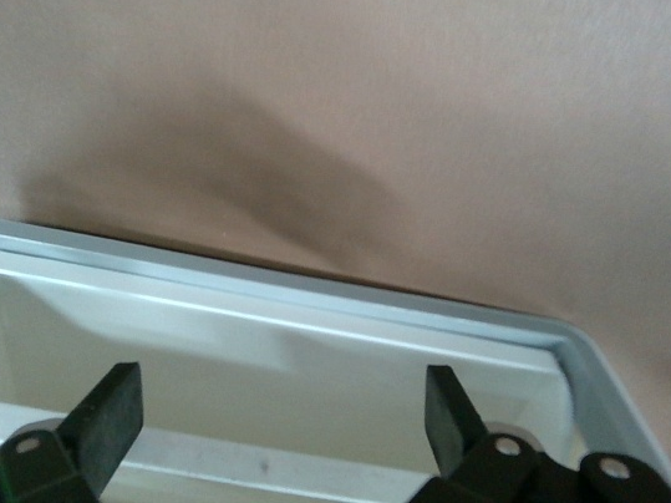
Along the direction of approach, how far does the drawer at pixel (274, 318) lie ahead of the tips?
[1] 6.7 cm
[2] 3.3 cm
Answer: [2]
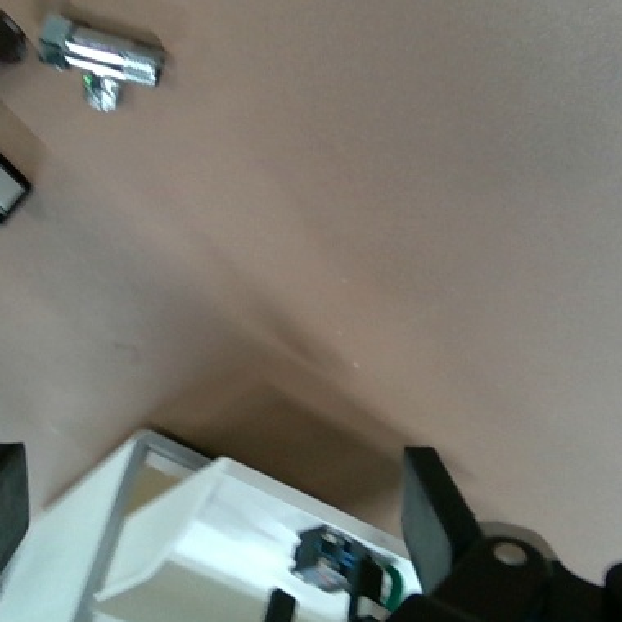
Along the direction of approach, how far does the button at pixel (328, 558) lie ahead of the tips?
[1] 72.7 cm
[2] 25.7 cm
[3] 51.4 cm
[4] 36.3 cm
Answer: [2]
